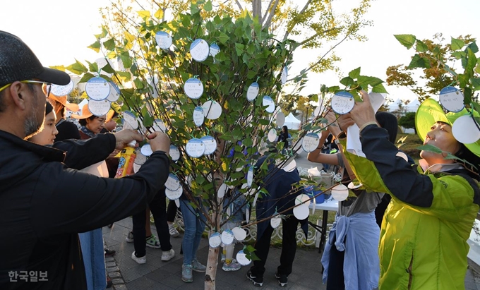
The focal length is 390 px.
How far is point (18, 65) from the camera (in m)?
2.04
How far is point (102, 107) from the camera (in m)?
2.40
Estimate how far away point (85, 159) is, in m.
2.82
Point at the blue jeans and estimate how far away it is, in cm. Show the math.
Location: (191, 231)
Endpoints: (189, 201), (190, 264)
Size in pixels = √((190 − 189)² + (264 − 201)²) = 63 px
Actual size ≈ 74.1 cm
Distance = focal length × actual size ÷ size in pixels = 390 × 74.1 ÷ 63 = 458.7 cm
